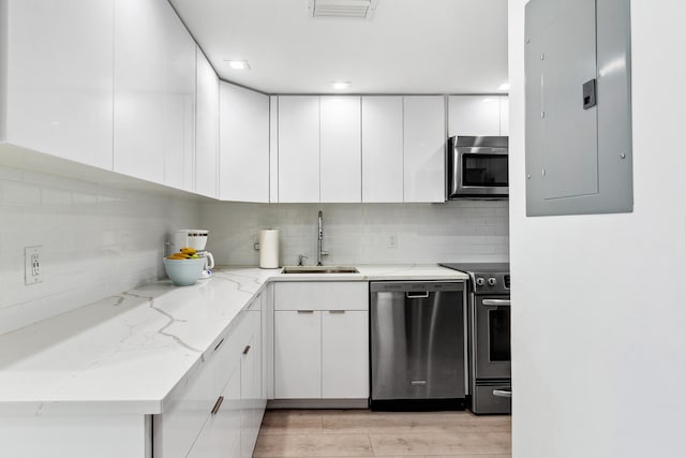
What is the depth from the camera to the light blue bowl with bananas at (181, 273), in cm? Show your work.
Opposite edges: (164, 267), (204, 267)
Real size across the line of sight ≈ 21.9 cm
Size in pixels = 204 − 164 = 40 px
Focal length ≈ 400 px
Depth = focal length × real size ÷ size in pixels = 400 × 21.9 ÷ 40 = 219.0 cm
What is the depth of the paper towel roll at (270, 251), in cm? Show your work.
Opposite edges: (269, 228), (269, 269)
Real size across the line of sight ≈ 32.0 cm
Size in pixels = 269 − 228 = 41 px
Depth = focal length × real size ÷ size in pixels = 400 × 32.0 ÷ 41 = 312.2 cm
